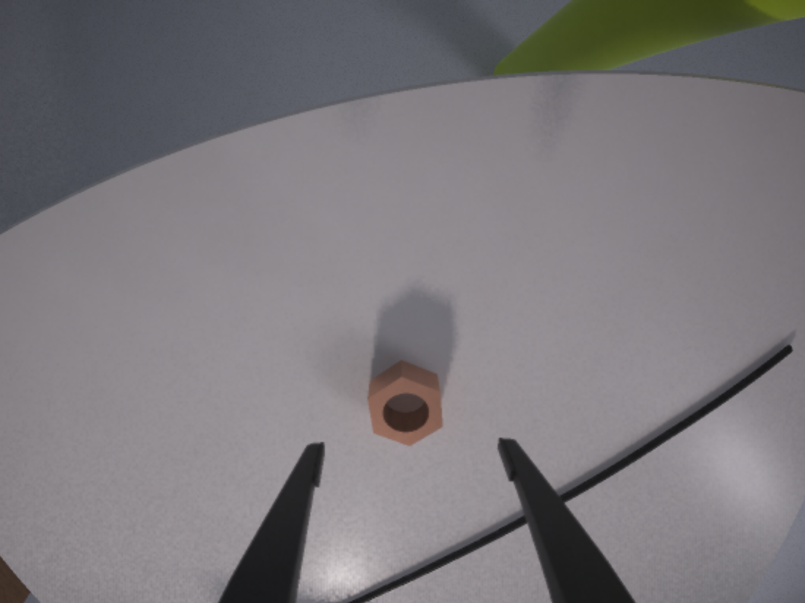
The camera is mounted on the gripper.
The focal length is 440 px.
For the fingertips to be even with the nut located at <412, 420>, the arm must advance 0.044 m.
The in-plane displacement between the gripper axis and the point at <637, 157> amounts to 0.101 m to the right and 0.110 m up.
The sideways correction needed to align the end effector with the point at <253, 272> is 0.068 m to the left.
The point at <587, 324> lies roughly 0.103 m from the fingertips.
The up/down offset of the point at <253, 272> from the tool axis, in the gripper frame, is 0.051 m up.
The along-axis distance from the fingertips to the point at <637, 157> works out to 0.050 m.
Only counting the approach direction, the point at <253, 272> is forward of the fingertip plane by 0.055 m.
